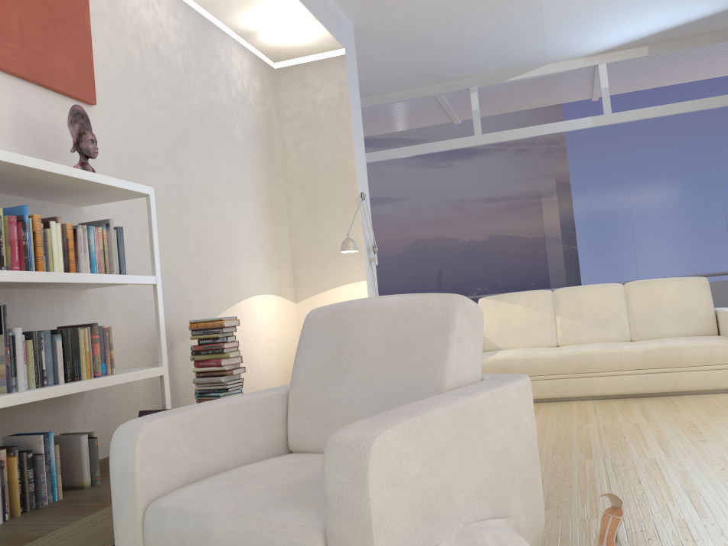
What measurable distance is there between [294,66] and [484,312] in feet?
9.49

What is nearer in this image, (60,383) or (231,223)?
(60,383)

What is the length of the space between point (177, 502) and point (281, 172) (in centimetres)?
485

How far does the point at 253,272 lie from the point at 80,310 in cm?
207

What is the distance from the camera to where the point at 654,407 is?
14.8 ft

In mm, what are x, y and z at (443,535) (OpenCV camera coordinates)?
(180, 593, 1528)

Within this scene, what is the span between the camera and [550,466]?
10.5ft

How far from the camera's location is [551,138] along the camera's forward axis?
26.9ft

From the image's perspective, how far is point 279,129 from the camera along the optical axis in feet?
21.1

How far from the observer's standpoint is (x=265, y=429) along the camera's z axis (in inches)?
86.2

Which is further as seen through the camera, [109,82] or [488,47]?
[488,47]

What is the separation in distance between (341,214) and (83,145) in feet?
10.2

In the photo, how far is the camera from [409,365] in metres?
1.99

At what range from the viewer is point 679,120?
779 cm

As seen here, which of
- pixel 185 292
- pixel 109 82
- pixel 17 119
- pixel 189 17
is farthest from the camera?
pixel 189 17

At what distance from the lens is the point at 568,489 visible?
280cm

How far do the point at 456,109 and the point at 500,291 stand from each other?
5.68 meters

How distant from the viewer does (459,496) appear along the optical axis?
160 centimetres

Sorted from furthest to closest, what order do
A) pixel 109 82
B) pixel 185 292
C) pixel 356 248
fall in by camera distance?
1. pixel 356 248
2. pixel 185 292
3. pixel 109 82

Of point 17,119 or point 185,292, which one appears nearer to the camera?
point 17,119

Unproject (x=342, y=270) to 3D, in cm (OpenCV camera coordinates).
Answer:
(-20, -2, 621)

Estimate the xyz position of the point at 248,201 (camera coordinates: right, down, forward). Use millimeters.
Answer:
(-954, -588, 5623)

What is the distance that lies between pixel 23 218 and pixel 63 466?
109cm
